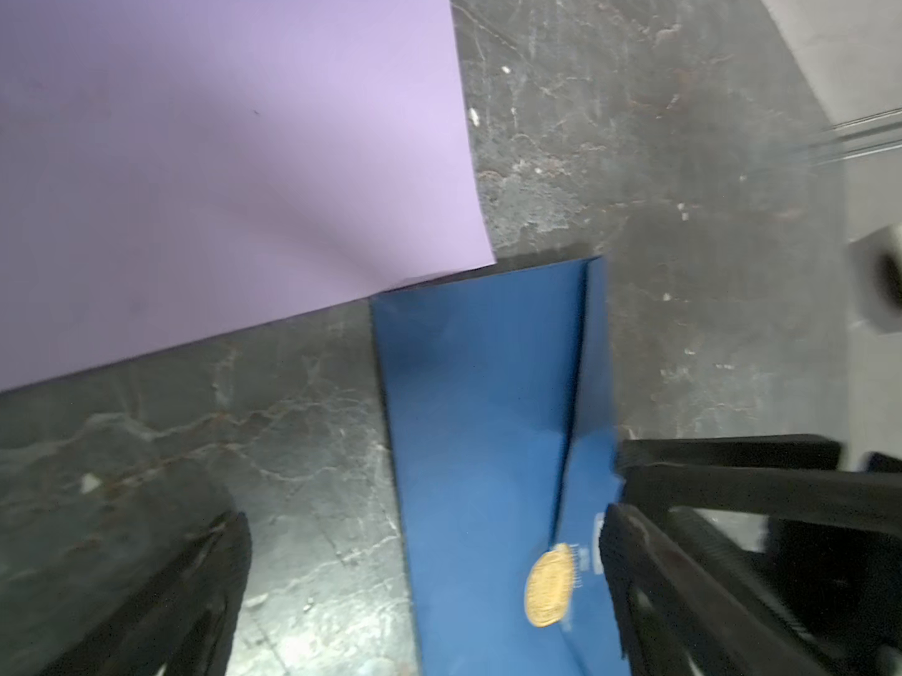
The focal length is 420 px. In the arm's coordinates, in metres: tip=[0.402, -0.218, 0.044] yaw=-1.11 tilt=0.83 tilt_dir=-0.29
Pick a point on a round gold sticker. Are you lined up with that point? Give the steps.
Round gold sticker: pixel (550, 578)
Spot straight below the gripper: (368, 502)
Offset right in the picture ≈ 0.081 m
Offset up in the picture ≈ -0.044 m
Picture right, in the arm's axes = (cos(yaw), sin(yaw)) = (cos(-1.11), sin(-1.11)) = (0.445, -0.896)
Picture up, in the arm's axes = (-sin(yaw), cos(yaw)) = (0.896, 0.445)
Move = offset right * picture right + offset up * picture up = 0.081 * (0.445, -0.896) + (-0.044) * (0.896, 0.445) = (-0.003, -0.092) m
Target = tip + move = (0.402, -0.218) + (-0.003, -0.092) = (0.399, -0.310) m
Distance to move = sqrt((-0.003)^2 + (-0.092)^2) = 0.092 m
Lined up (within 0.02 m)? 0.092 >= 0.02, so no
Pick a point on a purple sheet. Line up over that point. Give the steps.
Purple sheet: pixel (151, 147)
Spot straight below the gripper: (368, 502)
Offset right in the picture ≈ -0.055 m
Offset up in the picture ≈ 0.080 m
Picture right, in the arm's axes = (cos(yaw), sin(yaw)) = (cos(-1.11), sin(-1.11)) = (0.445, -0.896)
Picture up, in the arm's axes = (-sin(yaw), cos(yaw)) = (0.896, 0.445)
Move = offset right * picture right + offset up * picture up = -0.055 * (0.445, -0.896) + 0.080 * (0.896, 0.445) = (0.047, 0.085) m
Target = tip + move = (0.402, -0.218) + (0.047, 0.085) = (0.449, -0.133) m
Distance to move = sqrt(0.047^2 + 0.085^2) = 0.097 m
Lined up before moving (within 0.02 m)? 0.097 >= 0.02, so no
